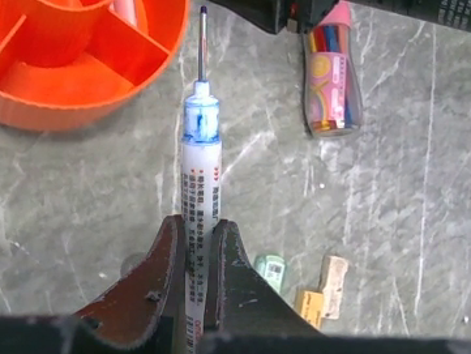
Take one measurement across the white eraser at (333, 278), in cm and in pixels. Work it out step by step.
Real size ≈ 5.3 cm
Edge pixels: (329, 317), (336, 256)
Apparent size = √((336 − 329)² + (317 − 256)²) = 61 px
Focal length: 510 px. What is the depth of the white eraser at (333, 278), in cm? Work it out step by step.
Distance = focal length × real size ÷ apparent size = 510 × 5.3 ÷ 61 = 44.3 cm
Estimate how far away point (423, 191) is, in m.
0.54
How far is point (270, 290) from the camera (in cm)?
9.2
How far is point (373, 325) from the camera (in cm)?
48.7
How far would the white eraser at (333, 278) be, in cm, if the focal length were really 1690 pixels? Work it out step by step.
Distance = focal length × real size ÷ apparent size = 1690 × 5.3 ÷ 61 = 146.8 cm
